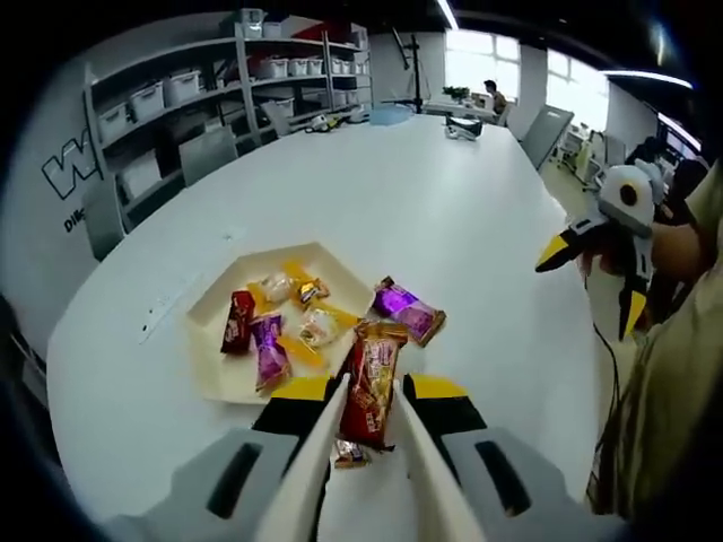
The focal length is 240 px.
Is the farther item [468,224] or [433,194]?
[433,194]

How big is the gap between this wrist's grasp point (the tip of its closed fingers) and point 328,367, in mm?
95

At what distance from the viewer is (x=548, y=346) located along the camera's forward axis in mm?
198

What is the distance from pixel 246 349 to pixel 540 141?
1094 mm

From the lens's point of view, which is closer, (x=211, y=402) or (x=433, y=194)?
(x=211, y=402)

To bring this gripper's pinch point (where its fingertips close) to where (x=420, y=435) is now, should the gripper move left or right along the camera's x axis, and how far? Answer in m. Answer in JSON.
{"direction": "right", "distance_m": 0.019}

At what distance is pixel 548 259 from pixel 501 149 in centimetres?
81.6

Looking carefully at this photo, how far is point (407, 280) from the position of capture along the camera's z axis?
0.288m

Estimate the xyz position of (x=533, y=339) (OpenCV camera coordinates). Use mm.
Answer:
(185, 76, 209)

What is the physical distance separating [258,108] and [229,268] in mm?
2695

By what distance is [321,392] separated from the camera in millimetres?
89

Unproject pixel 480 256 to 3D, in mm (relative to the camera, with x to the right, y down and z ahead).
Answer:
(161, -20, 309)

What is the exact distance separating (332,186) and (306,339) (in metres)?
0.386

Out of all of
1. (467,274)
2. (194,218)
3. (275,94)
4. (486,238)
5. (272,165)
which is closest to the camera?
(467,274)

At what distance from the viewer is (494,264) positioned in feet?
0.972

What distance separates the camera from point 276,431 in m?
0.060

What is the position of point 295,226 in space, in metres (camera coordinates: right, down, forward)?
(-0.123, -0.077, 0.396)

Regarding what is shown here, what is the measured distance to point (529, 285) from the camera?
26.5 cm

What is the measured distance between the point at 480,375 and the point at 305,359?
16.5cm

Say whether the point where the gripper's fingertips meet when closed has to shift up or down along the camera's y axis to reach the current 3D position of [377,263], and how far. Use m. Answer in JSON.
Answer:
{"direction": "up", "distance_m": 0.060}

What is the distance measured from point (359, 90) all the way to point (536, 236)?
4.547m

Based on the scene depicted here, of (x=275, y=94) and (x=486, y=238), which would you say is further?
(x=275, y=94)

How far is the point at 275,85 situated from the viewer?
2.255m

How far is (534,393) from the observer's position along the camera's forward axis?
16.6 cm

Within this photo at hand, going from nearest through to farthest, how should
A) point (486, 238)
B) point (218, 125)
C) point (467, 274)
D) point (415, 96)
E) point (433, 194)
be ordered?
point (467, 274) < point (486, 238) < point (433, 194) < point (415, 96) < point (218, 125)

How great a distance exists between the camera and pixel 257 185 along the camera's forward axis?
57.4 cm

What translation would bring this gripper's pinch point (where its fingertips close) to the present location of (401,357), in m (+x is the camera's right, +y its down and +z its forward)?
(0.036, 0.032, 0.092)
